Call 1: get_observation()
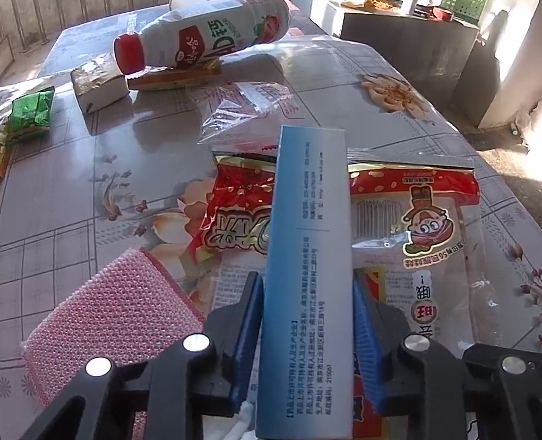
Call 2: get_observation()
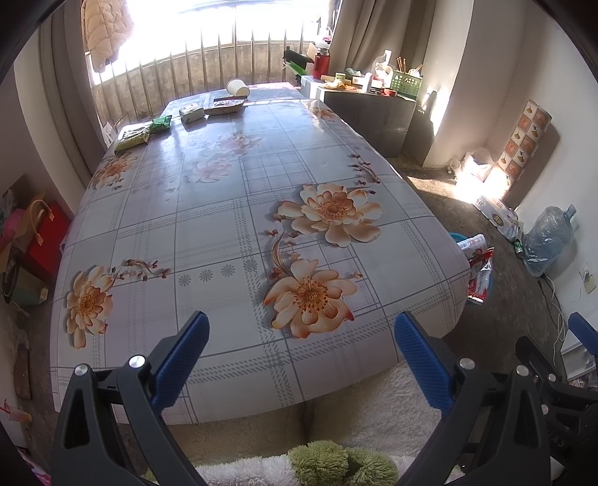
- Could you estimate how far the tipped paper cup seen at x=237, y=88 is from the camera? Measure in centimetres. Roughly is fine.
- 64 centimetres
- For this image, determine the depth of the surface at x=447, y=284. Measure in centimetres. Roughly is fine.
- 24 centimetres
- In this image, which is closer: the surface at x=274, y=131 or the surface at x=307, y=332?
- the surface at x=307, y=332
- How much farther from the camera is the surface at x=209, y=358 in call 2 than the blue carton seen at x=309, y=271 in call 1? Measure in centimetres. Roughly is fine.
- 7 centimetres
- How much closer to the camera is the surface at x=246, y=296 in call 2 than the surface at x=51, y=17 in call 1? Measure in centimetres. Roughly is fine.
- 114 centimetres
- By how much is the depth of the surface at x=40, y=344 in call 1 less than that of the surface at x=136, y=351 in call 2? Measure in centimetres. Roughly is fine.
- 4 centimetres
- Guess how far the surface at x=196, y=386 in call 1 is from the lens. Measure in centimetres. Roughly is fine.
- 7 centimetres
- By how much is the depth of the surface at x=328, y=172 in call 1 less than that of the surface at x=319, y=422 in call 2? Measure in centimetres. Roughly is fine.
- 8 centimetres
